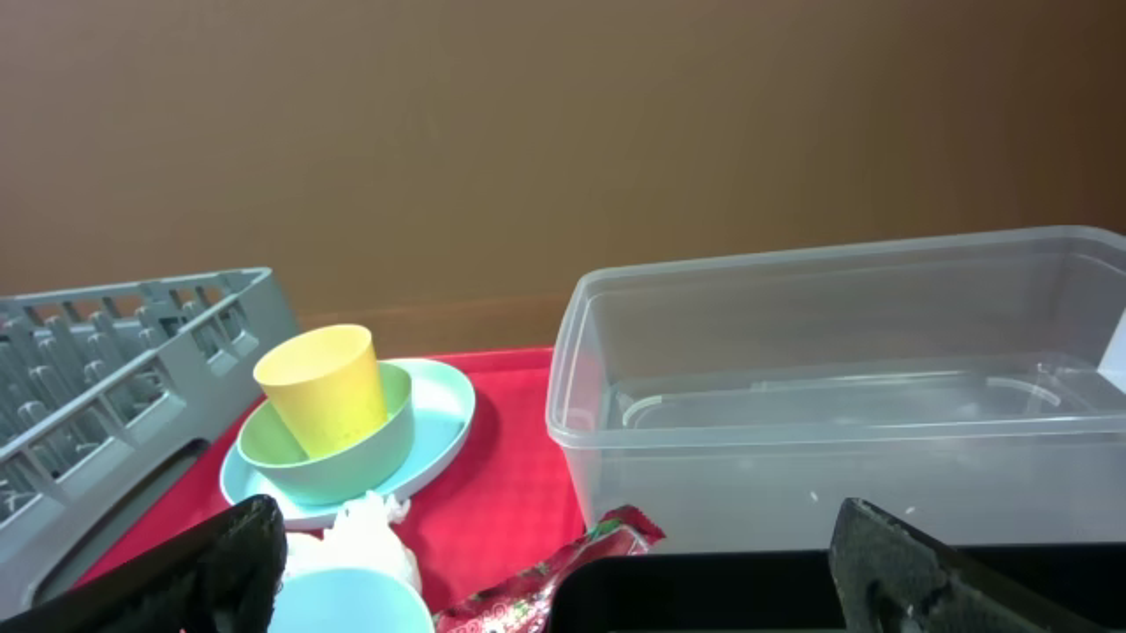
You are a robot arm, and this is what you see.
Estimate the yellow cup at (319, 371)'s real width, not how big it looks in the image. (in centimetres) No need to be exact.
7 cm
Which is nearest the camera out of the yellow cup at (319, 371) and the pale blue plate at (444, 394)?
It looks like the yellow cup is nearer.
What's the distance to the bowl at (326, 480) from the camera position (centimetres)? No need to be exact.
35 cm, roughly.
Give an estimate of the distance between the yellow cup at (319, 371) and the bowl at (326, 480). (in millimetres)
They're about 67 mm apart.
